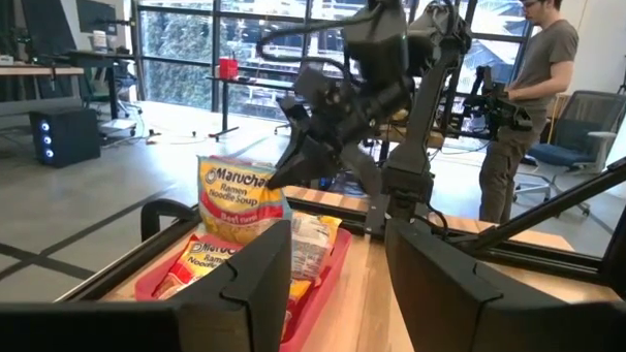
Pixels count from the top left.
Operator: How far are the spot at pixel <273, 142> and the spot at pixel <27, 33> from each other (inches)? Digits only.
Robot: 115.8
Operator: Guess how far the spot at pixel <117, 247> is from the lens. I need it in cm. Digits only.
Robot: 198.0
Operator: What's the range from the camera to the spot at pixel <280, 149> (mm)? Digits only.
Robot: 4152
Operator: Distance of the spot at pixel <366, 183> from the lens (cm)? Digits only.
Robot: 34.1
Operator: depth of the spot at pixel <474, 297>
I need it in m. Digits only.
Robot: 0.060
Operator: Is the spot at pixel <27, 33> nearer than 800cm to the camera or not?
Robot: yep
